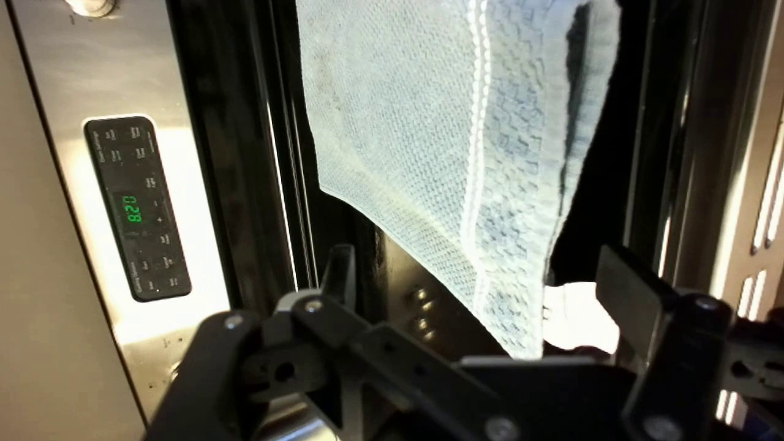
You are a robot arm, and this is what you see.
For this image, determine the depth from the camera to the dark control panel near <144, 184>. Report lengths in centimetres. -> Estimated at 56.9 centimetres.
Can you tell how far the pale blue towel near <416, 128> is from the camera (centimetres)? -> The camera is 29.6 centimetres from the pale blue towel near <416, 128>.
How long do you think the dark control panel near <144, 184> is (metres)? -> That's around 0.243 metres.
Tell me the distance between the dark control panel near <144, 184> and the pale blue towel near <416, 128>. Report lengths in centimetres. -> Close to 43.0 centimetres.
